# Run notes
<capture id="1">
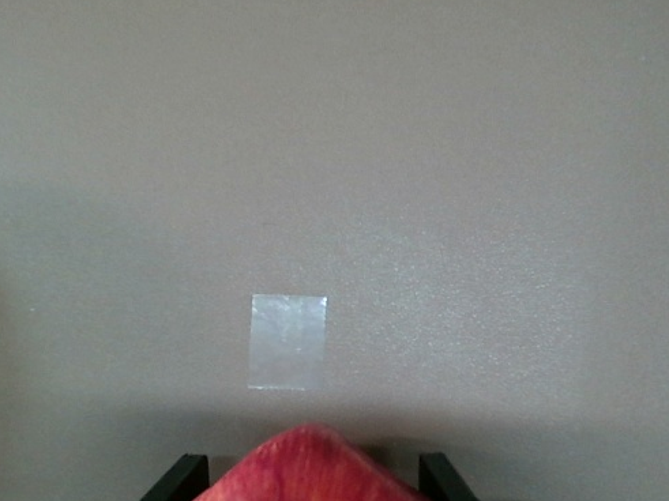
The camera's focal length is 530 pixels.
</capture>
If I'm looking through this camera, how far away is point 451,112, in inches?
6.9
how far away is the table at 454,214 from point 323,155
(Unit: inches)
1.8
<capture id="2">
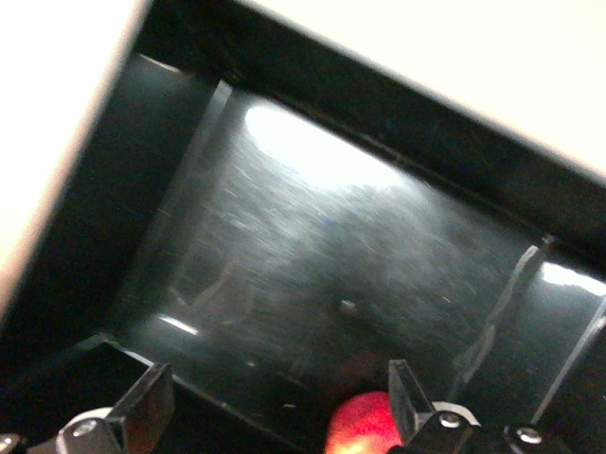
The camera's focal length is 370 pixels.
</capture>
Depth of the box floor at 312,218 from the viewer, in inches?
10.0
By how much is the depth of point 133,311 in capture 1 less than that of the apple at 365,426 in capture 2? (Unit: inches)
1.9
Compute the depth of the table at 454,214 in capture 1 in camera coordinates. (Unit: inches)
6.6
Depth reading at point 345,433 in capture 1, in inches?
6.2
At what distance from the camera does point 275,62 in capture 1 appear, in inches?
7.2
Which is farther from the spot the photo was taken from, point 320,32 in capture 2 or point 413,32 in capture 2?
point 413,32 in capture 2
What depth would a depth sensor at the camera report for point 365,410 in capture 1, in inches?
6.3
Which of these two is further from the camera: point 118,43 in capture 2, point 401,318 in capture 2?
point 401,318 in capture 2
